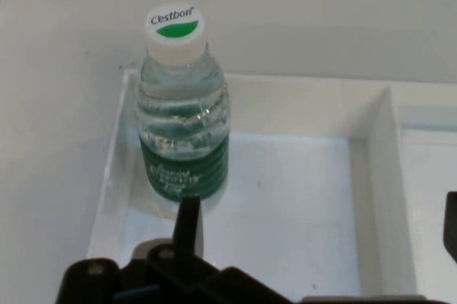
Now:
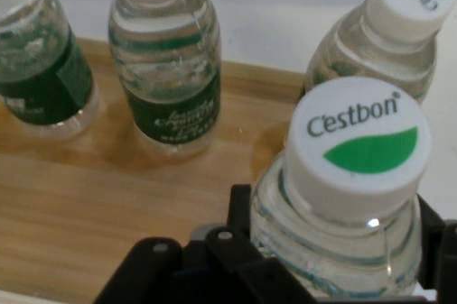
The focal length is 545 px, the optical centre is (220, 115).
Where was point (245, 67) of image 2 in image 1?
out of view
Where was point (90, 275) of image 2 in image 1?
out of view
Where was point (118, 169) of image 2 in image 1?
out of view
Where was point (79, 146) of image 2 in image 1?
out of view
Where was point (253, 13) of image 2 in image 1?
out of view
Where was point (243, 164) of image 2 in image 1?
out of view
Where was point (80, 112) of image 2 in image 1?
out of view
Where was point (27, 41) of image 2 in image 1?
out of view
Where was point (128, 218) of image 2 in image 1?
out of view
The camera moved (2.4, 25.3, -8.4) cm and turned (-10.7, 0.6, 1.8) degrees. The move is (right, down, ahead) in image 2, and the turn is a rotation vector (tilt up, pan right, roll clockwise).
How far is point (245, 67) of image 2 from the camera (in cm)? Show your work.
Same point in image 1: out of view, so can't triangulate
Depth by eye: about 41.4 cm
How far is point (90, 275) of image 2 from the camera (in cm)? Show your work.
Same point in image 1: out of view, so can't triangulate
Depth by eye: about 36.2 cm
